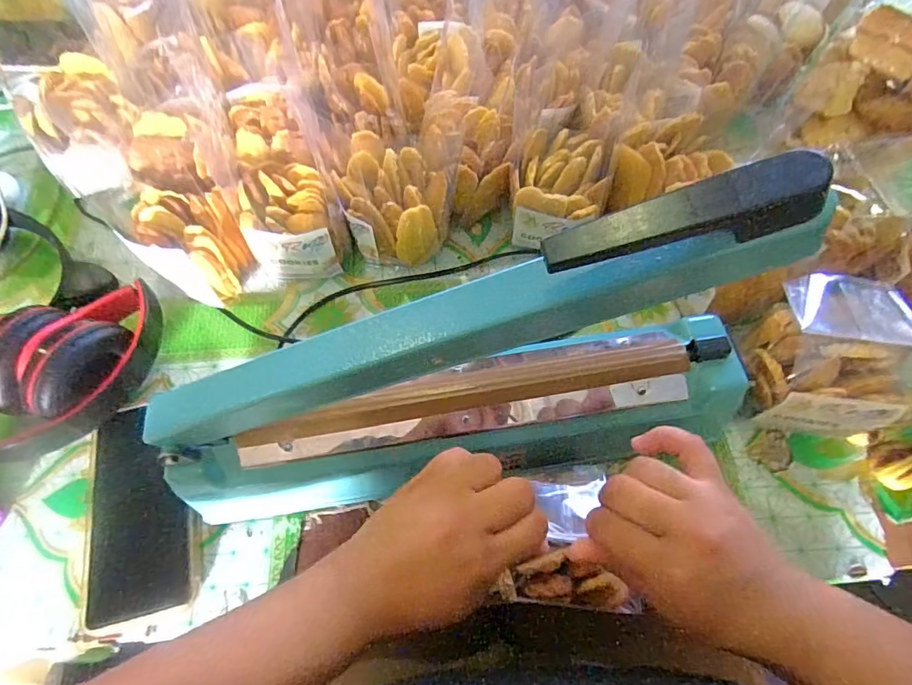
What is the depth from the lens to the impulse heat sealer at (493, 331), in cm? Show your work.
Edges: (166, 480), (824, 239)
Real size across the line of sight ≈ 41.0 cm
Size in pixels = √((824 - 166)² + (480 - 239)²) = 701 px
Focal length ≈ 510 px
Distance from the camera = focal length · real size / size in pixels = 510 · 41.0 / 701 = 29.8 cm
